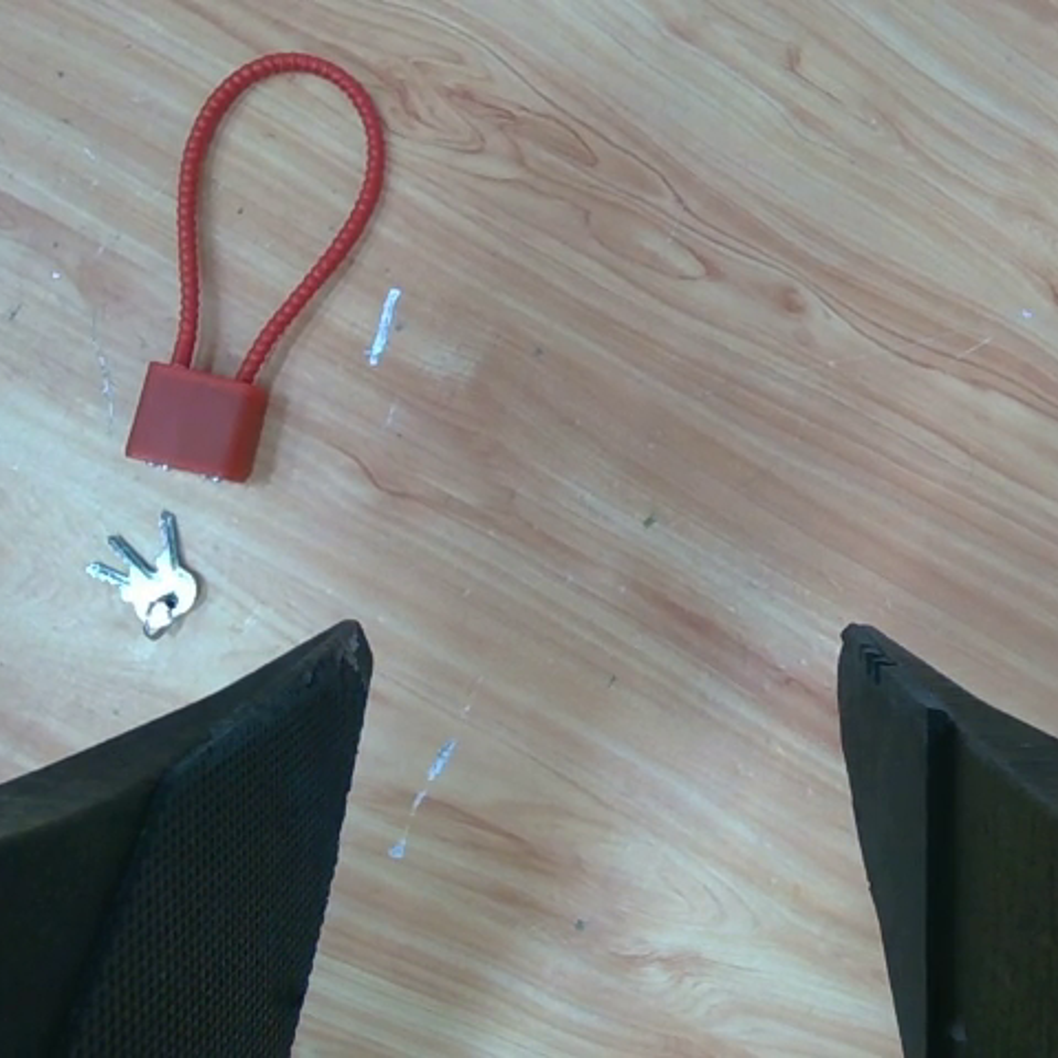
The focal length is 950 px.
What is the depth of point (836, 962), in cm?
32.1
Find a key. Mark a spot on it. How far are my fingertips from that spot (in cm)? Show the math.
Where the fingertips would meet: at (605, 648), depth ≈ 14.9 cm
Key: at (155, 585), depth ≈ 30.1 cm
Forward = object depth - fingertip depth = 30.1 - 14.9 = 15.2 cm
Right of the fingertips ≈ -15.0 cm
Down from the fingertips ≈ 0.0 cm
Straight-line distance = sqrt(forward^2 + right^2 + down^2) = sqrt(15.2^2 + (-15.0)^2 + 0.0^2) = 21.4 cm
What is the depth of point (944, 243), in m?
0.33
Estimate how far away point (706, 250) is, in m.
0.32
